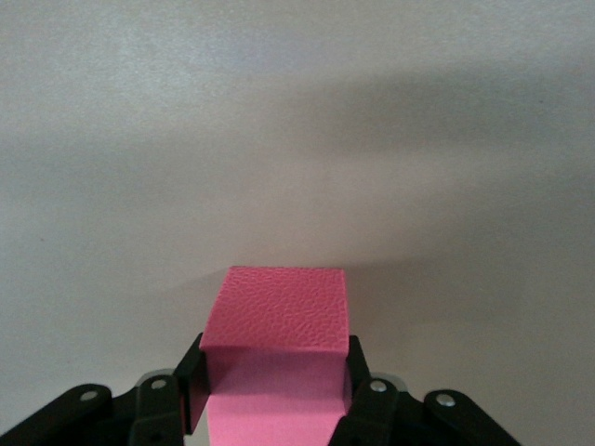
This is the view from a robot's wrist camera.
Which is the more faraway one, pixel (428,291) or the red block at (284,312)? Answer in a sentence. Of pixel (428,291) and the red block at (284,312), the more remote from the camera is pixel (428,291).
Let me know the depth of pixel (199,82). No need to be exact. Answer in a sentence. The distance from the camera to pixel (199,82) comes out to 16cm.
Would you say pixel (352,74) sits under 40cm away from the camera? yep
